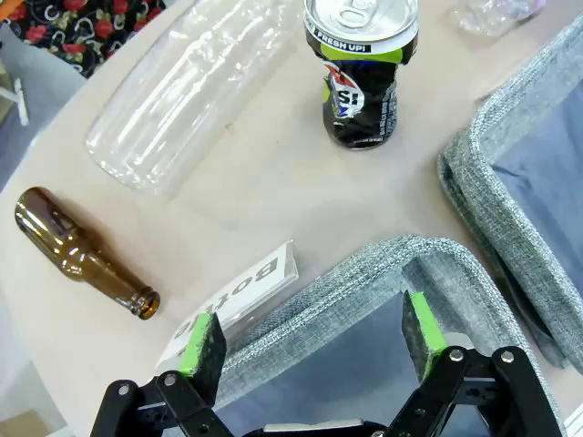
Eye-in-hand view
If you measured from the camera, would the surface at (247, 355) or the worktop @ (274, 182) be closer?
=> the surface at (247, 355)
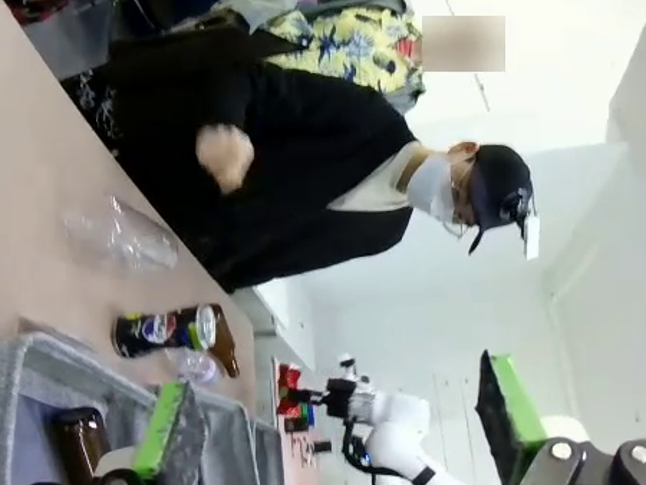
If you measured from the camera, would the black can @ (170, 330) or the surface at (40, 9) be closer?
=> the black can @ (170, 330)
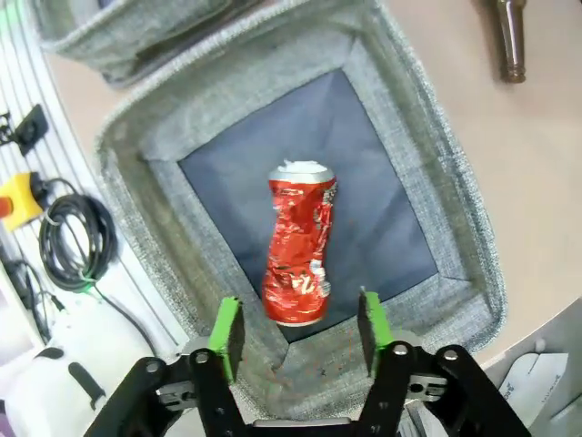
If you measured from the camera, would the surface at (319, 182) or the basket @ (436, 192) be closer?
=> the surface at (319, 182)
